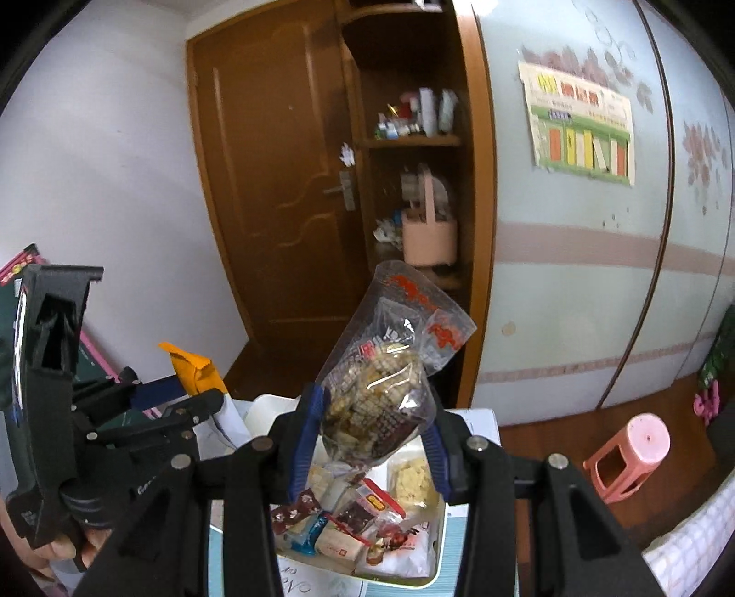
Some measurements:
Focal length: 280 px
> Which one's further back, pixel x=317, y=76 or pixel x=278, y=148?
pixel x=278, y=148
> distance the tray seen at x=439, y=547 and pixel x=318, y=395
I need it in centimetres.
26.0 centimeters
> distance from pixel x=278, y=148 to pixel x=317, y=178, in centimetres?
25.4 centimeters
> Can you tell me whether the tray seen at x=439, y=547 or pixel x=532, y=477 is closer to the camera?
pixel x=532, y=477
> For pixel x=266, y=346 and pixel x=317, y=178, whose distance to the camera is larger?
pixel x=266, y=346
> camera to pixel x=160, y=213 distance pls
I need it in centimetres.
93.6 centimeters
